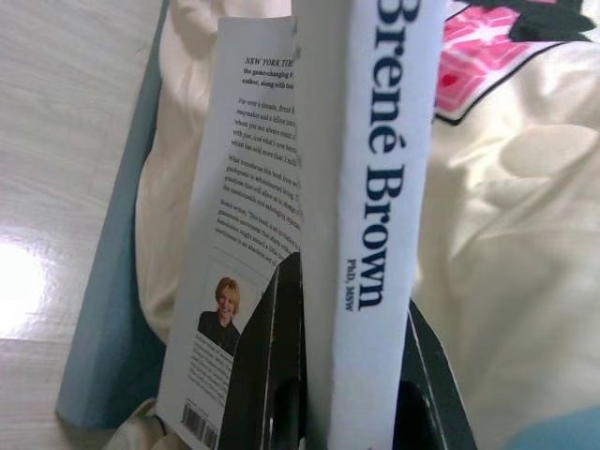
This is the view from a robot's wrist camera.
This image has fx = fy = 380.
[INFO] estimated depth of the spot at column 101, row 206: 572 mm
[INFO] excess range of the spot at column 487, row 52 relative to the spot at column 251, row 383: 196 mm
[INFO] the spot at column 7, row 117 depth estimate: 525 mm
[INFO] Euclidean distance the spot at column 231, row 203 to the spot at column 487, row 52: 218 mm
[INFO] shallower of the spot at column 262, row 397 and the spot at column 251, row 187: The spot at column 262, row 397
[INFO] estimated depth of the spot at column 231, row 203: 159 mm
